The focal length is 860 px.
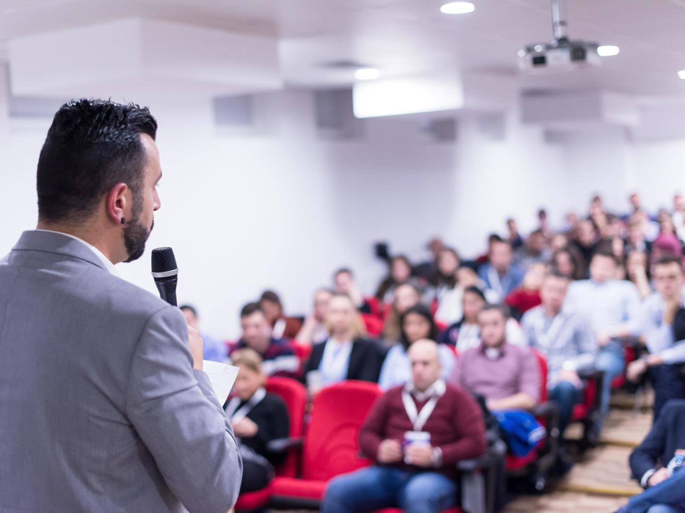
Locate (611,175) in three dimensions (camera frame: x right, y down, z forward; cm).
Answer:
(459, -138, 1482)

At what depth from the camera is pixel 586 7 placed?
454cm

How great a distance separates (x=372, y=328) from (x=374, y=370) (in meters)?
1.67

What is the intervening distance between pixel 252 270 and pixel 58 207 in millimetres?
6634

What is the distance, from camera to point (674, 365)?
16.9ft

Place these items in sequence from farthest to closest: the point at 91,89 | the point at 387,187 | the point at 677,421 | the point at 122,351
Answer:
the point at 387,187 → the point at 91,89 → the point at 677,421 → the point at 122,351

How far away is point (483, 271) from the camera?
9150 millimetres

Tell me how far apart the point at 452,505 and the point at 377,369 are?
58.5 inches

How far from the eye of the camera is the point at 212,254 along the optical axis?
7491 millimetres

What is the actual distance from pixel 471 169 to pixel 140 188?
10389mm

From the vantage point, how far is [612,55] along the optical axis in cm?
651

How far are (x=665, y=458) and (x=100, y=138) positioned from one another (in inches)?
127

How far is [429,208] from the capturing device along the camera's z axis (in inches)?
415

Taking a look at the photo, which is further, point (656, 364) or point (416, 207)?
point (416, 207)

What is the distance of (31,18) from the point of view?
4.13m

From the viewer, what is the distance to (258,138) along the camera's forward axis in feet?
26.6

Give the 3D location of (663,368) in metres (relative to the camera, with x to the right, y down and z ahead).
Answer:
(1.92, 0.67, 5.19)

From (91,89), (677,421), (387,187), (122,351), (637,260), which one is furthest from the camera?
(387,187)

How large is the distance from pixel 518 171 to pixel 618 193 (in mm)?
2930

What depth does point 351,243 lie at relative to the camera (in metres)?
9.21

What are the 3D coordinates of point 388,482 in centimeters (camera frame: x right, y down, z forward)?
(23, 113, 431)

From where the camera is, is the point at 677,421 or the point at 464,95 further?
the point at 464,95

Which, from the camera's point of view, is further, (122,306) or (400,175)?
(400,175)
